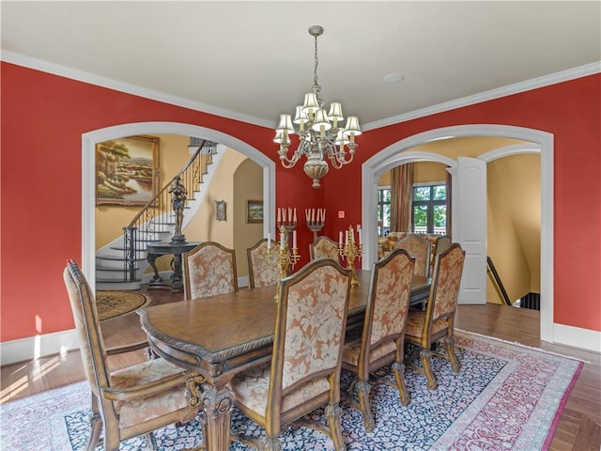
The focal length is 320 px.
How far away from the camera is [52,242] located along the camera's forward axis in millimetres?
3189

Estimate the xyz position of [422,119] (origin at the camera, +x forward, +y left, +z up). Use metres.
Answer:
(4.51, -1.69, 1.47)

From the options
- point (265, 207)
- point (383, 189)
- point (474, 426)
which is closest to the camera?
point (474, 426)

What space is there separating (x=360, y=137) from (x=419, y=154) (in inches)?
67.9

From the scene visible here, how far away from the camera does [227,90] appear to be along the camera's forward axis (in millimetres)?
3758

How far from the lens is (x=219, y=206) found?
6.75m

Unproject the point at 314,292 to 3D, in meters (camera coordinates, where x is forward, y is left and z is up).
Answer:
(1.52, -0.06, -0.31)

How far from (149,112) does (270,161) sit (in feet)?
6.00

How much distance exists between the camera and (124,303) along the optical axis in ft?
16.4

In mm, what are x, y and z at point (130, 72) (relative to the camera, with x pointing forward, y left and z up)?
(3299, 1733, 1552)

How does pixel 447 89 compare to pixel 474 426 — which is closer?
pixel 474 426

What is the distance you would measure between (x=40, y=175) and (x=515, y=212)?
26.5 feet

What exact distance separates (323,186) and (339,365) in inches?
171

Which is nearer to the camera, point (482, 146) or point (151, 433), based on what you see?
point (151, 433)

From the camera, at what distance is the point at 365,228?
5262mm

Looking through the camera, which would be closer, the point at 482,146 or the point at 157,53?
the point at 157,53

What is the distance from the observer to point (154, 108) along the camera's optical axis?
3.84m

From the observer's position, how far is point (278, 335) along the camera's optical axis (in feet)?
4.73

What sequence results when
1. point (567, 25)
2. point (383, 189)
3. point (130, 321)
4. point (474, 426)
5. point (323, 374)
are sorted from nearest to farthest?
point (323, 374), point (474, 426), point (567, 25), point (130, 321), point (383, 189)

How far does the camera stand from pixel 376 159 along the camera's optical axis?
16.6 ft

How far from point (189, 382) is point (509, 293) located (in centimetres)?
770

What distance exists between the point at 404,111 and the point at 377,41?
78.5 inches

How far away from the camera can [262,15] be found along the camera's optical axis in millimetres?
2346
